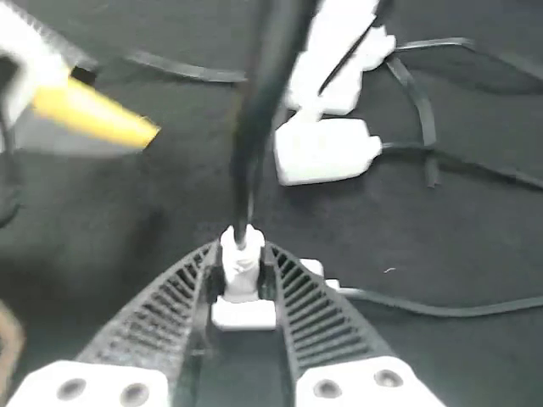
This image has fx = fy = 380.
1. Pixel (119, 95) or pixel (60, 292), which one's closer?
Pixel (60, 292) is nearer the lens.
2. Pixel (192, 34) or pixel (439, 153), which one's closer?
Pixel (439, 153) is nearer the lens.
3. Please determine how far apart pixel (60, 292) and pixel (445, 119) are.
approx 239 mm
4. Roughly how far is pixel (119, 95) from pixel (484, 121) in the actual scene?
That's roughly 229 mm.
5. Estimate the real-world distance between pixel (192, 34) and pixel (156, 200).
Estimated: 127 mm.
